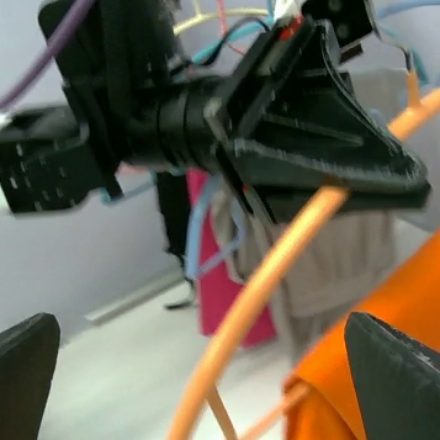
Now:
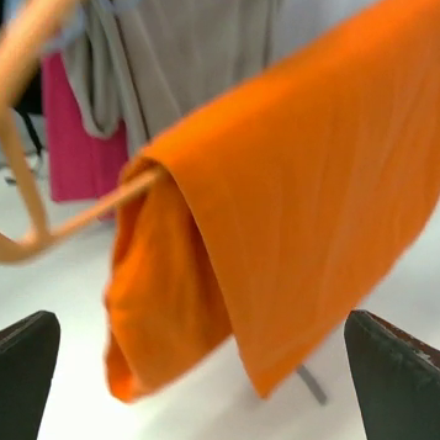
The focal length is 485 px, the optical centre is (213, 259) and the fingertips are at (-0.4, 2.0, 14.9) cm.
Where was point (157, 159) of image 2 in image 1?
[305, 379]
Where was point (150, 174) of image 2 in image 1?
[302, 387]
